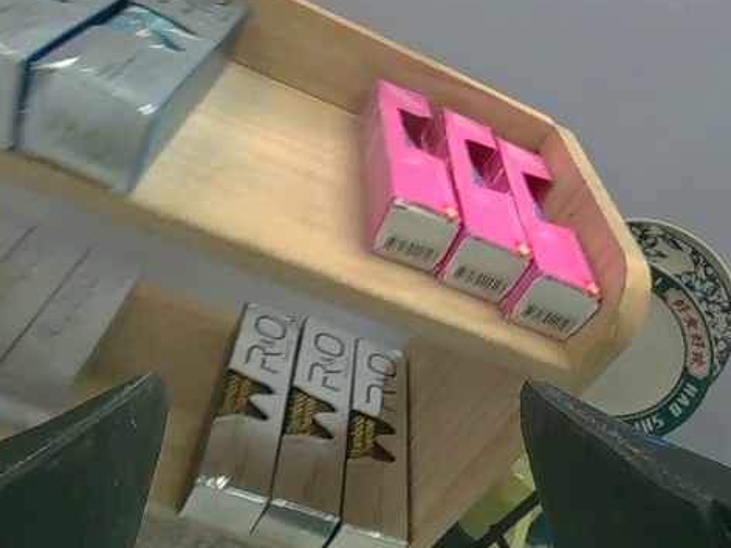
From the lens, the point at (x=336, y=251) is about twenty-nine centimetres away.
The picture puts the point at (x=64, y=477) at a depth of nine centimetres.
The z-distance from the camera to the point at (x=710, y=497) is eight centimetres.
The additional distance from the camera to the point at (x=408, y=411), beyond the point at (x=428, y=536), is ten centimetres.
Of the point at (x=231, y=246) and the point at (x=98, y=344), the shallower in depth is the point at (x=231, y=246).
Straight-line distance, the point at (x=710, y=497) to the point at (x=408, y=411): forty-two centimetres.
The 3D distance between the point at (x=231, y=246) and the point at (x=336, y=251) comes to five centimetres.
